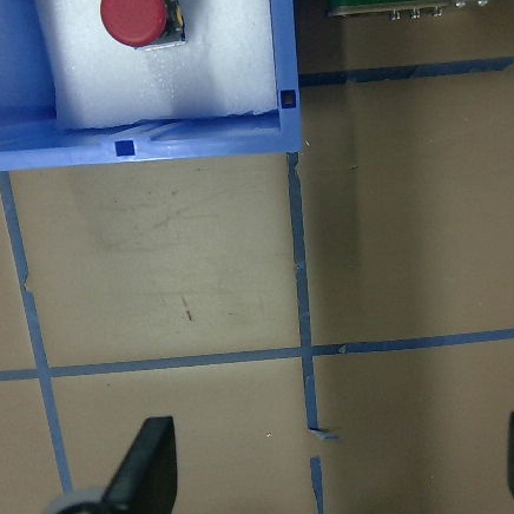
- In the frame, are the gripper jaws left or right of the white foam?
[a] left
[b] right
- b
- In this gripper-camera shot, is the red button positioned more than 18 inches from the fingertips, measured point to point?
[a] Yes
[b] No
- b
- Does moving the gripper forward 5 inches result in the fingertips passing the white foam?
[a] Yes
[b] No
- b
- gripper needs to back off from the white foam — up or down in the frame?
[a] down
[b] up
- a
